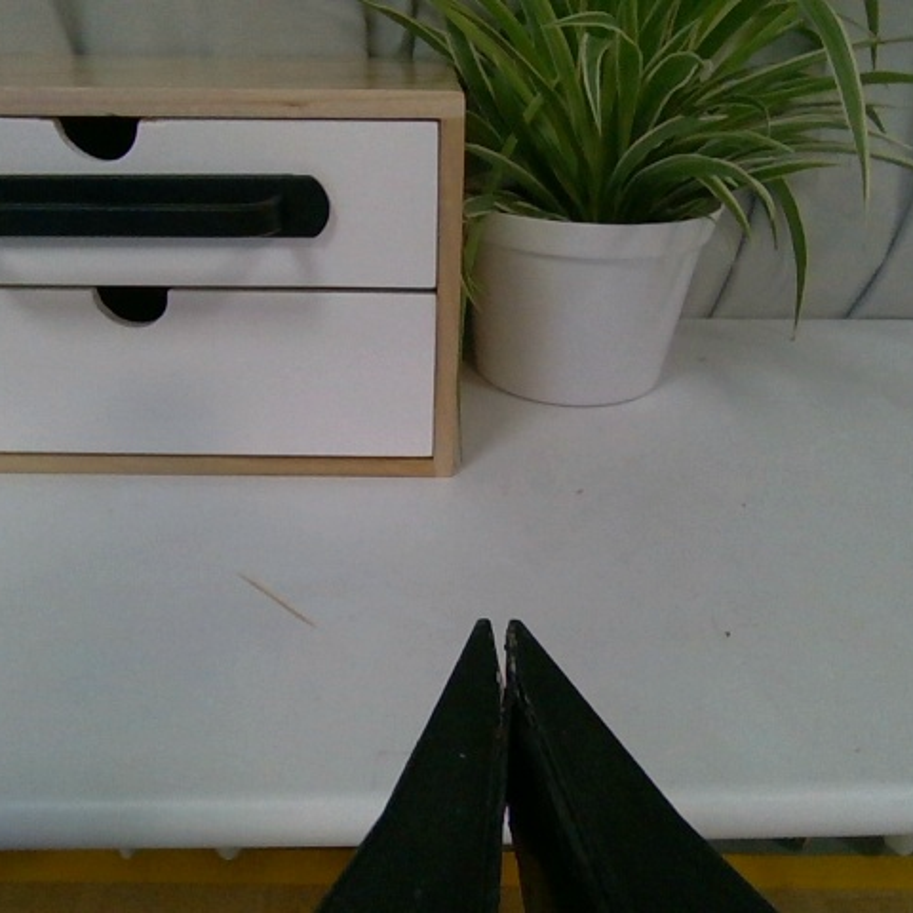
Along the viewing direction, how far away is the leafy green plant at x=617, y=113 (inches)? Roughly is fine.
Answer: 18 inches
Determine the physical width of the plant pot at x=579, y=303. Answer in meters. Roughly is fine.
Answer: 0.14 meters
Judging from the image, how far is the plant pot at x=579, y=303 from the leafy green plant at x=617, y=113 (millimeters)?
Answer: 113 millimeters
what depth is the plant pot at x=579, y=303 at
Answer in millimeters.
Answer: 482 millimeters
